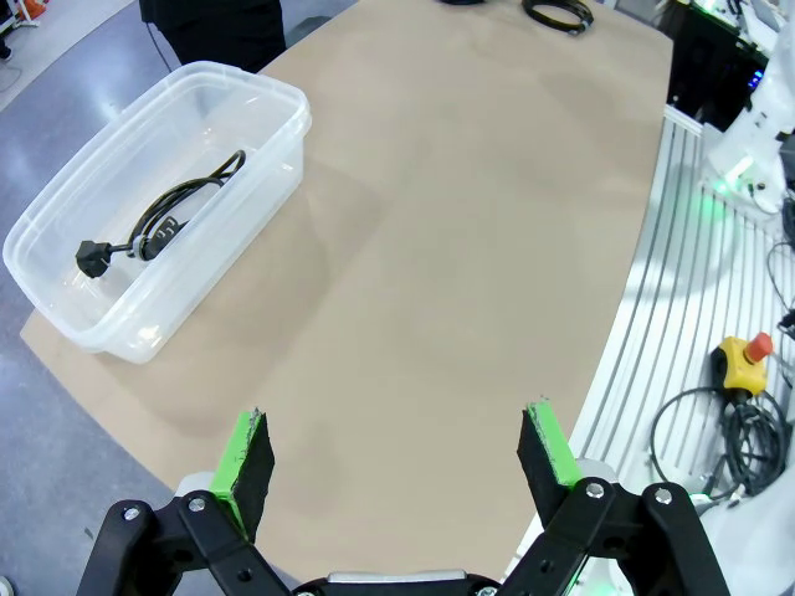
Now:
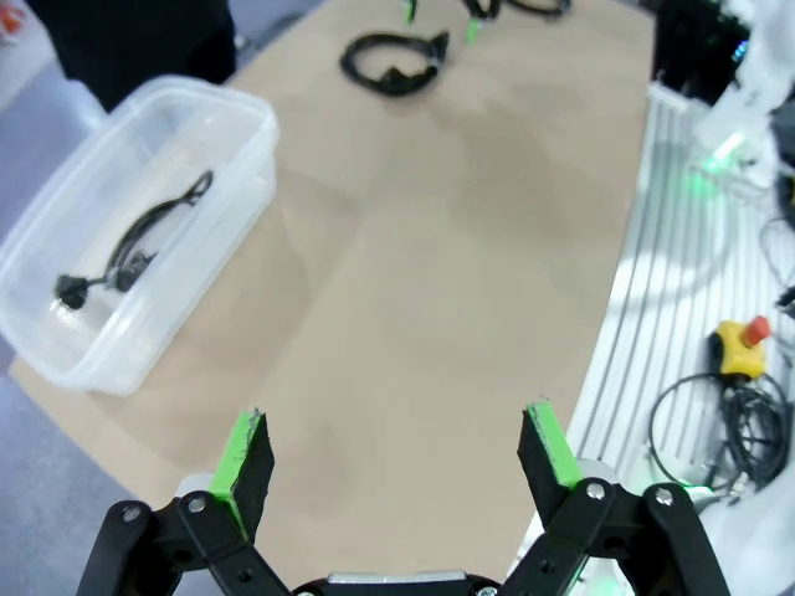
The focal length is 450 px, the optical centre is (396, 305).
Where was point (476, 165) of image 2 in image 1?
[496, 168]
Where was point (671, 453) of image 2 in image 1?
[671, 463]
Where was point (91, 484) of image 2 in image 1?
[86, 467]
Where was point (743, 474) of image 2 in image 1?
[741, 487]
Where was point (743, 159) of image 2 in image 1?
[753, 183]
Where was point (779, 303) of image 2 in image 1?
[782, 324]
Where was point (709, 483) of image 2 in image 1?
[708, 493]
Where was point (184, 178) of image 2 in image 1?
[212, 159]
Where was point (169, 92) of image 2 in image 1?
[203, 75]
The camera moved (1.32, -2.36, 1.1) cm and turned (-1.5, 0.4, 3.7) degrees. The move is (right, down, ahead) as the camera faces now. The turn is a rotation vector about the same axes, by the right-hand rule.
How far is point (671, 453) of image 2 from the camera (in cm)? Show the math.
Same point in image 1: (671, 463)
Lens distortion: too large to triangulate
Estimated depth ≈ 51.9 cm
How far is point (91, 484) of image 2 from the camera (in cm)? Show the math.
Same point in image 1: (86, 467)
Lens distortion: too large to triangulate
Estimated depth ≈ 115.3 cm
